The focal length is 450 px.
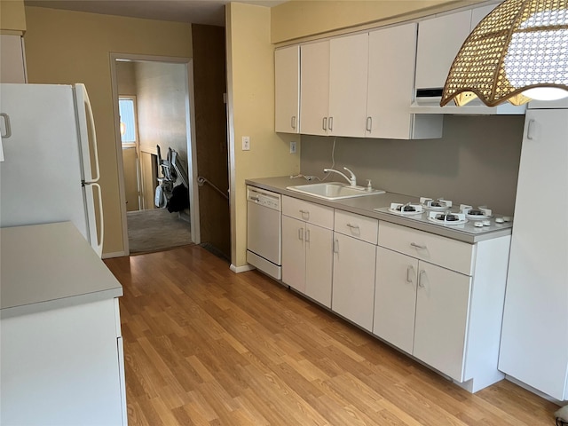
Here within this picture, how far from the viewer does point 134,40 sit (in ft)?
15.4

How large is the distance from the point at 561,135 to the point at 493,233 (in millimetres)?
564

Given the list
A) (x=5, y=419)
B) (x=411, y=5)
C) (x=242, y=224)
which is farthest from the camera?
(x=242, y=224)

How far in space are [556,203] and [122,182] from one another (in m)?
4.02

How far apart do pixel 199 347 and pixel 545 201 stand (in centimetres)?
222

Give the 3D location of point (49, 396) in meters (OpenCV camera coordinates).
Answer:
(-0.75, 0.59, 1.46)

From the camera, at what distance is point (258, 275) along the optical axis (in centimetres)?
436

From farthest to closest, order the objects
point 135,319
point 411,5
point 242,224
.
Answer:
point 242,224 → point 135,319 → point 411,5

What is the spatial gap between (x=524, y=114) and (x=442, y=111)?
42 cm

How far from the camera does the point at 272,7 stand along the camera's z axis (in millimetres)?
4082

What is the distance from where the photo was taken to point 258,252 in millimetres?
4246

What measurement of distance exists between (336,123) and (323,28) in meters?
0.75

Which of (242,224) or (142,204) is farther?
(142,204)

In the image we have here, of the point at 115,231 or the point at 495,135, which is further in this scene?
the point at 115,231

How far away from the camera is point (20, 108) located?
2.36 metres

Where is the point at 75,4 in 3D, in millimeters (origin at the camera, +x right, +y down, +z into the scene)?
(-1892, -1892, 4133)

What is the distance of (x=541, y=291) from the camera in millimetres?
2320

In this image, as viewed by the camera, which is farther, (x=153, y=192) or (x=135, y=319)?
(x=153, y=192)

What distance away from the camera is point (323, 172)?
434cm

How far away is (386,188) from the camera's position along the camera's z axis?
12.0 ft

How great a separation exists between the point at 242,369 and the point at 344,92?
7.00 feet

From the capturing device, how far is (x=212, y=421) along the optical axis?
89.9 inches

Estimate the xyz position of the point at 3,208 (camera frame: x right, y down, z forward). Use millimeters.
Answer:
(-1444, -25, 2344)
